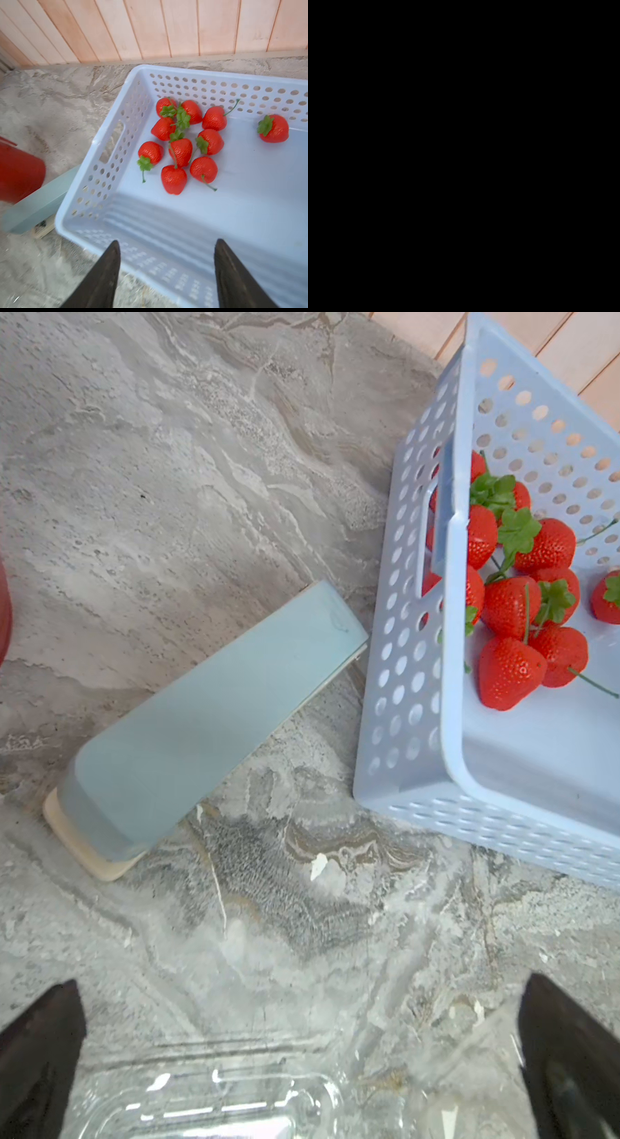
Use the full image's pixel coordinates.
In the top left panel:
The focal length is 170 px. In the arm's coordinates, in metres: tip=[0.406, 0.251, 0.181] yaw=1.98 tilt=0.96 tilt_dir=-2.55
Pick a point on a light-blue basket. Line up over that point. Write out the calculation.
Light-blue basket: at (279, 213)
Going straight down, the gripper lands at: (199, 248)
Error right in the image ≈ 0.110 m
Error up in the image ≈ 0.040 m
Image right, in the arm's axes = (cos(yaw), sin(yaw)) = (cos(1.98), sin(1.98)) = (-0.398, 0.917)
Image up, in the arm's axes = (-sin(yaw), cos(yaw)) = (-0.917, -0.398)
Move = error right × image right + error up × image up = 0.110 × (-0.398, 0.917) + 0.040 × (-0.917, -0.398) = (-0.080, 0.085) m
Target = tip + move = (0.406, 0.251) + (-0.080, 0.085) = (0.326, 0.336) m
Length of the move = √((-0.080)² + 0.085²) = 0.117 m
Lined up to begin with (within 0.02 m)? 0.117 ≥ 0.02, so no
